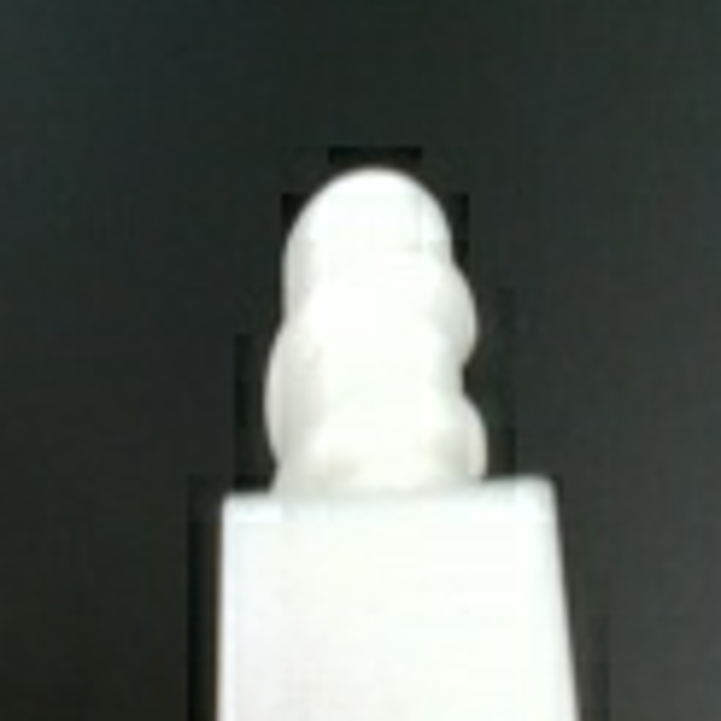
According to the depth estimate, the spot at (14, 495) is 16.4 cm from the camera.
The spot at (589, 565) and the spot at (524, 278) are 3.6 cm apart.
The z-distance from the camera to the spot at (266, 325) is 17.6 cm.
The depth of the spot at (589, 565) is 16.2 cm.
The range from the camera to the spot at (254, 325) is 17.6 cm.
